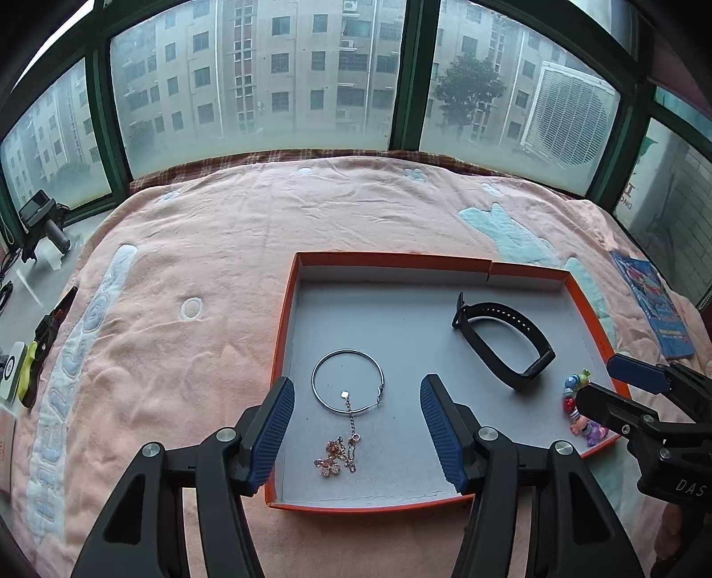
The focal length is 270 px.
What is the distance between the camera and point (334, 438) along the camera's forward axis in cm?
15.8

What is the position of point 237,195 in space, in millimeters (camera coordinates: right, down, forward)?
(-171, -163, 342)

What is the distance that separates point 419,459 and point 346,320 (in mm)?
119

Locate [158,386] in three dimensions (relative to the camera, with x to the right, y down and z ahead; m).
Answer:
(-0.154, 0.060, 0.166)

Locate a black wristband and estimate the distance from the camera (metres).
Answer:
[505,345], 0.211 metres

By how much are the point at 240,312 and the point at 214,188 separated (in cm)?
26.7

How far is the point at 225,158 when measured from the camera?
0.416 meters

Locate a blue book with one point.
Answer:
(653, 307)

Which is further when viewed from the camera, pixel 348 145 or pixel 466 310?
pixel 348 145

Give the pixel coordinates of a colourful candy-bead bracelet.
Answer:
[569, 404]

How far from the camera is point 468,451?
68 millimetres

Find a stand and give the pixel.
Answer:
(42, 222)

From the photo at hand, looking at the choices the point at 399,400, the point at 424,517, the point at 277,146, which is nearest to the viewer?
the point at 424,517

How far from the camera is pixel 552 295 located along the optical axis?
0.255 metres

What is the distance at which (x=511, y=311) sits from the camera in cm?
21.6

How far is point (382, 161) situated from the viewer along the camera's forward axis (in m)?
0.417

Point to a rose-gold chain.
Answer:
[335,453]

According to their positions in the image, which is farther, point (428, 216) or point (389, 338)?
point (428, 216)

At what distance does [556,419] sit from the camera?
165 millimetres

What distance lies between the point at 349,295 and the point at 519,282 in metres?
0.180

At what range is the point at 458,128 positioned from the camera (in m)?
0.427

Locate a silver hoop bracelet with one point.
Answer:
(348, 387)

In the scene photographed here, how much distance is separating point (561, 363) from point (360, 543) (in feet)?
0.734
